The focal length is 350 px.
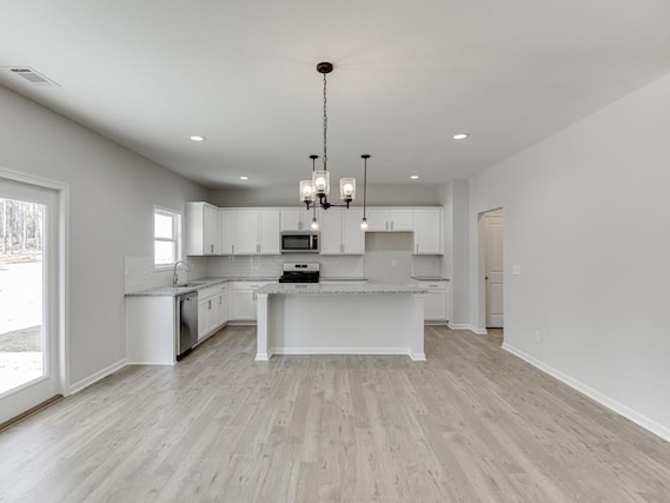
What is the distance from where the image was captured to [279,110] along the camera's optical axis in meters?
3.19

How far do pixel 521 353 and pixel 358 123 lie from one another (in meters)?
3.57

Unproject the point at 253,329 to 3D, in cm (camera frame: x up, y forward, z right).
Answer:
(-139, 627, -146)

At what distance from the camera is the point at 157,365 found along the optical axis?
4259 mm

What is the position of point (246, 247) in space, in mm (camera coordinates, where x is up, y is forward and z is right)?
(67, 6716, -1702)

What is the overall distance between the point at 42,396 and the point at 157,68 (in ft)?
9.81

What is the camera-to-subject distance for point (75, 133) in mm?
3417

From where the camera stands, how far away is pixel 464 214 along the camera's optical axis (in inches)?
249

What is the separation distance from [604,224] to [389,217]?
3760 millimetres

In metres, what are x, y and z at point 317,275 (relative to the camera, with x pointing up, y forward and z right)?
(-0.46, 6.81, -0.35)

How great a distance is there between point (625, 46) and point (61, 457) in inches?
179

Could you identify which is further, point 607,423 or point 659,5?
point 607,423

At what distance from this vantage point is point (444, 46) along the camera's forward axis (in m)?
2.24

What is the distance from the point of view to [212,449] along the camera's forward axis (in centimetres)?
245

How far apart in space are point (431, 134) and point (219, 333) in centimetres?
451

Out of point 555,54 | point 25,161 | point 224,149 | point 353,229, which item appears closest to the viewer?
point 555,54

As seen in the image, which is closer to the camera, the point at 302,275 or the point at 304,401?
the point at 304,401

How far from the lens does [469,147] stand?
4.45 meters

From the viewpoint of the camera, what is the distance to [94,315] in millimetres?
3658

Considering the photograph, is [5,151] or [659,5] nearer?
[659,5]

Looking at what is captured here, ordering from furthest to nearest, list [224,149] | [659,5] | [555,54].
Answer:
[224,149]
[555,54]
[659,5]

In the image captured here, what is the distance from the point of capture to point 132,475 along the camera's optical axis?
215 cm

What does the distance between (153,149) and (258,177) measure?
6.42 ft
